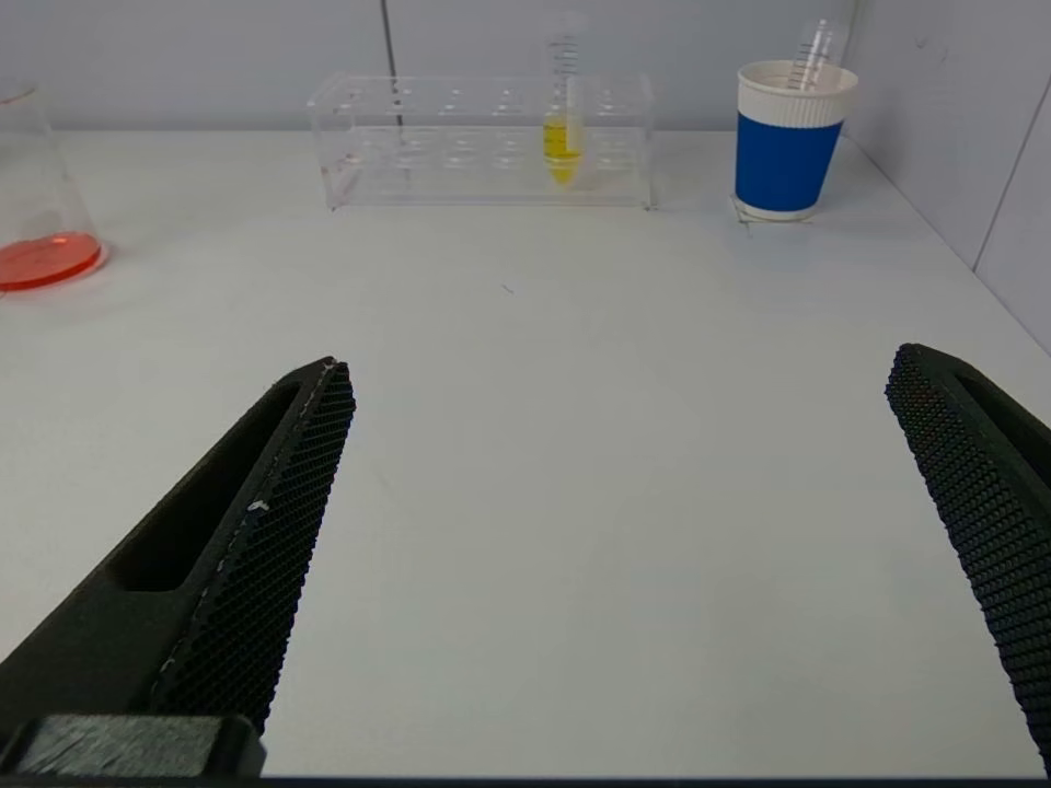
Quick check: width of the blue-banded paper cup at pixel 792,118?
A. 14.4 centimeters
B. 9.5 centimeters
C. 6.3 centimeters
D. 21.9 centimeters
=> C. 6.3 centimeters
